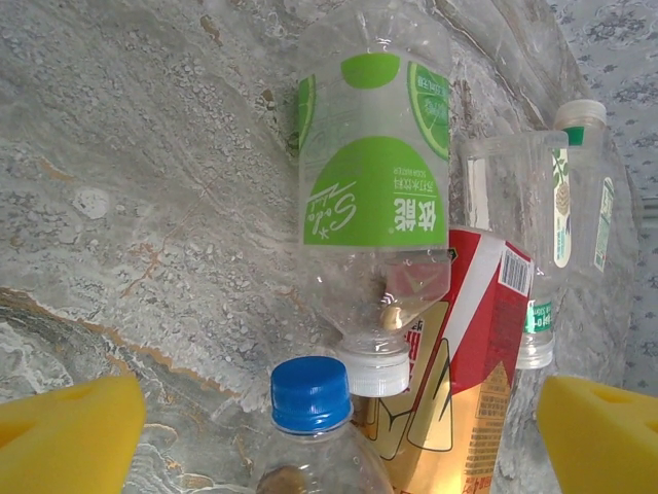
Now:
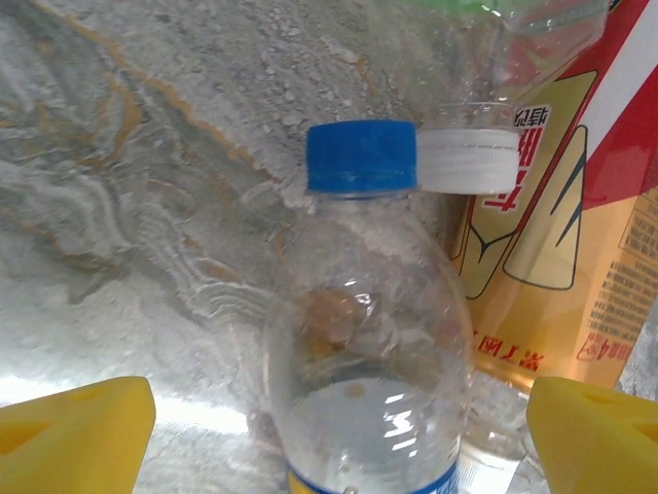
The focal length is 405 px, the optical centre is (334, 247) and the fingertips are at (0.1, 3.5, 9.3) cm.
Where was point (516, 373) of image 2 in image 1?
out of view
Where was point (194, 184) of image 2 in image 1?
[175, 418]
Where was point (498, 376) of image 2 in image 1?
out of view
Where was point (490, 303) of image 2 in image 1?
[401, 464]
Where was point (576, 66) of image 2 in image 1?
[435, 303]
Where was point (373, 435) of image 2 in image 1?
out of view
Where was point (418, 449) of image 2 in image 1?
out of view
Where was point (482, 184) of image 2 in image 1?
[388, 390]
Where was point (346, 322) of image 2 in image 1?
out of view
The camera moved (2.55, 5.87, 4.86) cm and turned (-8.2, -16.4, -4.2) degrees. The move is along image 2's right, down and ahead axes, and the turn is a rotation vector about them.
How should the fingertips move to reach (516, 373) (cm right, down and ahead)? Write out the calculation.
In image 1: out of view, so can't triangulate
Estimated depth ≈ 12.8 cm
Right of the camera = (x - centre x) * depth / focal length = (516 - 334) * 12.8 / 405 = 5.8 cm
Down from the camera = (y - centre y) * depth / focal length = (373 - 247) * 12.8 / 405 = 4.0 cm
From the fingertips = (right, down, depth) - fingertips = (5.8, 4.0, 12.8) - (0.1, 3.5, 9.3) = (5.7, 0.5, 3.5) cm
Would the fingertips close on that exact spot? no
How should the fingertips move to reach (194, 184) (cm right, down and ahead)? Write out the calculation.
In image 1: (175, 418)
Lens distortion: small
Corrected for the turn = (175, 418) rotated by (8.2, 16.4, 4.2) degrees = (294, 337)
Parallax in y = 337 - 184 = 153 px
Pixels from centre = 337 - 247 = 90 px
Depth = (focal length * move down - pixels from centre * move ahead) / parallax = (405 * 5.87 - 90 * 4.86) / 153 = (2377.35 - 437.4) / 153 = 1939.95 / 153 = 12.7 cm
Right of the camera = (x - centre x) * depth / focal length = (194 - 334) * 12.7 / 405 = -4.4 cm
Down from the camera = (y - centre y) * depth / focal length = (184 - 247) * 12.7 / 405 = -2.0 cm
From the fingertips = (right, down, depth) - fingertips = (-4.4, -2.0, 12.7) - (0.1, 3.5, 9.3) = (-4.5, -5.5, 3.4) cm
Would the fingertips close on that exact spot? no
